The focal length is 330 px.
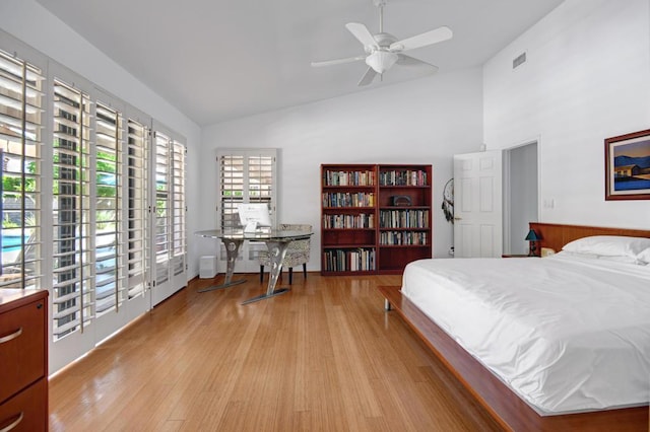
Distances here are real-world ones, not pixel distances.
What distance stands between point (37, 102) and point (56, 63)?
1.11 feet

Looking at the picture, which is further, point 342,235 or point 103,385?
point 342,235

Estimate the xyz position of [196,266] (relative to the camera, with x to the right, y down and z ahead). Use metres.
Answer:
(-2.03, 0.79, 5.19)

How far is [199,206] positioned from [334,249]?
91.2 inches

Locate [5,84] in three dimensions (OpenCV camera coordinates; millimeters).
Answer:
(-1694, -698, 1741)

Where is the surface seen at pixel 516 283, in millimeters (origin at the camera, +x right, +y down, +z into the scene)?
(1261, 445, 2162)

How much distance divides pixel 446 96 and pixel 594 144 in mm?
2620

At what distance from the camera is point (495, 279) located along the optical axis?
229cm

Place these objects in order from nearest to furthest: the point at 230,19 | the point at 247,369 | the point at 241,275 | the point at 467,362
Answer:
1. the point at 467,362
2. the point at 247,369
3. the point at 230,19
4. the point at 241,275

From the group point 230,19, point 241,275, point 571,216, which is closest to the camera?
point 230,19

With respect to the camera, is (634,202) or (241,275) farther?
(241,275)

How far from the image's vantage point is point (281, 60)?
11.9 ft

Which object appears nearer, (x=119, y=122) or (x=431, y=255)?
(x=119, y=122)

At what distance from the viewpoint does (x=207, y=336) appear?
2830mm

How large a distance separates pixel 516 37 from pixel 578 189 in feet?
8.08

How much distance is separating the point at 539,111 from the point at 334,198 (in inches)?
120

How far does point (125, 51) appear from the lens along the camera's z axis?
2.72m

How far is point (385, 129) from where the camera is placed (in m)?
5.59

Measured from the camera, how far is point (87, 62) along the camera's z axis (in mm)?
2510

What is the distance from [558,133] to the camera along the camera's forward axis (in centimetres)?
399

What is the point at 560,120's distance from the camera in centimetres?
396

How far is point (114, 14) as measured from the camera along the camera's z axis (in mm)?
2221

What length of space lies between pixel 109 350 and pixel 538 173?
5.12 m
